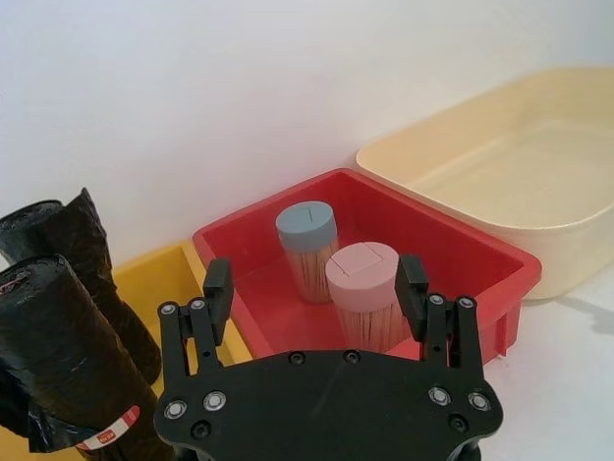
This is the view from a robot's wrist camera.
**Question:** For this photo, is the point at (356, 278) or the point at (570, 205) closer to the camera?
**Answer:** The point at (356, 278) sits closer.

**Question:** Give a pixel on any garbage bag, and its distance along the optical axis in millimeters.
**Answer:** (58, 348), 172 millimetres

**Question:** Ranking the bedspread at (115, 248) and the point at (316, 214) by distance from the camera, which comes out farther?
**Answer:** This photo doesn't show any bedspread.

**Question:** distance camera the point at (423, 256)
Report lengths in millimeters.
**Answer:** Somewhere near 333 millimetres.

